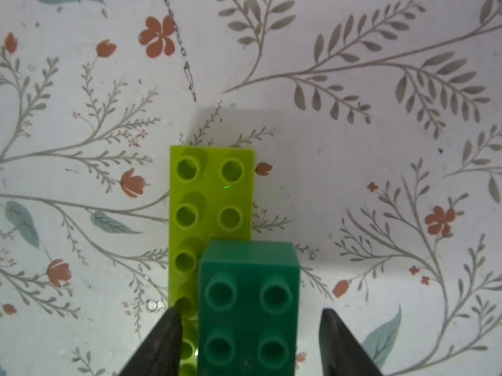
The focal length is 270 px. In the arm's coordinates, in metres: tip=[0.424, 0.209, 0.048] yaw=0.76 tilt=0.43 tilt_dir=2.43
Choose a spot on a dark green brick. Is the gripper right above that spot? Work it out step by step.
Dark green brick: at (249, 282)
Where the gripper would land: (252, 325)
Offset right in the picture: about 0.000 m
Offset up in the picture: about 0.019 m
Picture right, in the arm's axes = (cos(yaw), sin(yaw)) = (cos(0.76), sin(0.76)) = (0.725, 0.689)
Picture up, in the arm's axes = (-sin(yaw), cos(yaw)) = (-0.689, 0.725)
Move = offset right * picture right + offset up * picture up = 0.000 * (0.725, 0.689) + 0.019 * (-0.689, 0.725) = (-0.013, 0.014) m
New position = tip + move = (0.424, 0.209) + (-0.013, 0.014) = (0.411, 0.223) m
Distance to move = sqrt((-0.013)^2 + 0.014^2) = 0.019 m
Lined up (within 0.02 m)? 0.019 < 0.02, so yes
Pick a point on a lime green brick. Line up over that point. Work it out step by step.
Lime green brick: at (211, 191)
Where the gripper would land: (252, 325)
Offset right in the picture: about -0.015 m
Offset up in the picture: about 0.043 m
Picture right, in the arm's axes = (cos(yaw), sin(yaw)) = (cos(0.76), sin(0.76)) = (0.725, 0.689)
Picture up, in the arm's axes = (-sin(yaw), cos(yaw)) = (-0.689, 0.725)
Move = offset right * picture right + offset up * picture up = -0.015 * (0.725, 0.689) + 0.043 * (-0.689, 0.725) = (-0.041, 0.021) m
New position = tip + move = (0.424, 0.209) + (-0.041, 0.021) = (0.383, 0.230) m
Distance to move = sqrt((-0.041)^2 + 0.021^2) = 0.046 m
Lined up before the move (within 0.02 m)? 0.046 >= 0.02, so no
